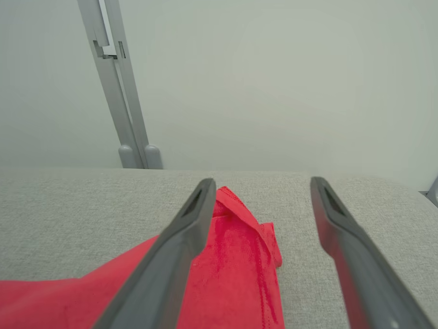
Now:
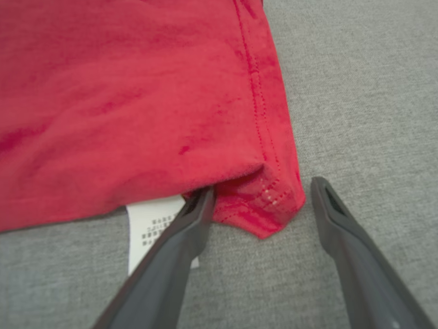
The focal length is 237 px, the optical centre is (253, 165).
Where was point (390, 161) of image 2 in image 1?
out of view
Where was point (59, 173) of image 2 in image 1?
out of view
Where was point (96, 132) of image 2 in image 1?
out of view
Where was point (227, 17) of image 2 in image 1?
[252, 311]
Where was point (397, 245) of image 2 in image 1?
out of view
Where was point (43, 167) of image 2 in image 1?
out of view
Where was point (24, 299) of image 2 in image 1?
out of view
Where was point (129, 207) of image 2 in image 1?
out of view
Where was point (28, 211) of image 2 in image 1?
out of view
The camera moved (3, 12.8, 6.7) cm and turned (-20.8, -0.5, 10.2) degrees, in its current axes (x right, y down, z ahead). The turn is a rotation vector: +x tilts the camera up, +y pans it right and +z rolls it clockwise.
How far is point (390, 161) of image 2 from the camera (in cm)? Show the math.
Match in image 1: out of view, so can't triangulate
Depth by eye: about 10.6 cm
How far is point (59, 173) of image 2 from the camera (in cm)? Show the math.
Match in image 1: out of view, so can't triangulate
Depth by eye: about 9.7 cm
